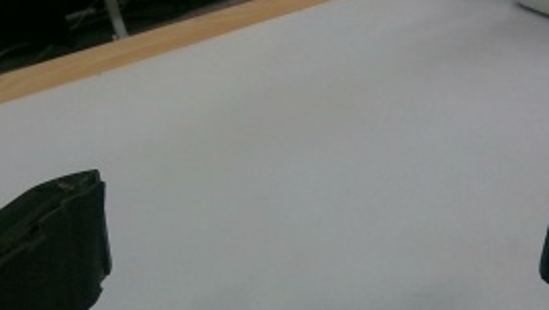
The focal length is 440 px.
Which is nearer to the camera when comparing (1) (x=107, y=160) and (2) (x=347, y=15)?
(1) (x=107, y=160)

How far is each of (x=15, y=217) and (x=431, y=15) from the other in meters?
0.415

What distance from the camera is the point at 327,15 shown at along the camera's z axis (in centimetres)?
43.1

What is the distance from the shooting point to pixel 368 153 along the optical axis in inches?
10.95

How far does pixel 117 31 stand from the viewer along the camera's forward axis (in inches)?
65.03

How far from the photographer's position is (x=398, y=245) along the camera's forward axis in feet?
0.732

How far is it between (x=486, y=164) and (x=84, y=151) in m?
0.259

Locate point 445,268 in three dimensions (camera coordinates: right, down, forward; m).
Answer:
(0.083, 0.055, 0.211)

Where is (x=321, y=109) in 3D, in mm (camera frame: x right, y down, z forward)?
(34, -32, 317)

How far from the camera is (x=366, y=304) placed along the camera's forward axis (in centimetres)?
20.0

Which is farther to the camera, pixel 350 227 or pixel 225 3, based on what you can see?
pixel 225 3

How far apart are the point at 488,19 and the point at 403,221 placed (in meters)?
0.261

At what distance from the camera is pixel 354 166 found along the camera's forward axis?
27.1 centimetres

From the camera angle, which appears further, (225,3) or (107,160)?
(225,3)

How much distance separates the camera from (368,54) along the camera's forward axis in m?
0.370

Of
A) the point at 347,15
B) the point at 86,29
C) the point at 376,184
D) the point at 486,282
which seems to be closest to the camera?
the point at 486,282

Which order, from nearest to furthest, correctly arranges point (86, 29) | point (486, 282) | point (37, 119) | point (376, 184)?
point (486, 282)
point (376, 184)
point (37, 119)
point (86, 29)

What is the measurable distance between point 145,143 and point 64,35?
1484mm

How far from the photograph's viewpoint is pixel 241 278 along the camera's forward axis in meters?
0.216

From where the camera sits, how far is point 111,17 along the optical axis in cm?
162.1

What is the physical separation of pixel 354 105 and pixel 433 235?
12.3 cm

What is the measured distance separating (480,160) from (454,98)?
65mm

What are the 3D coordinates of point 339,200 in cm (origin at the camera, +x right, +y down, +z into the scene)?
(3.7, 2.6, 25.0)
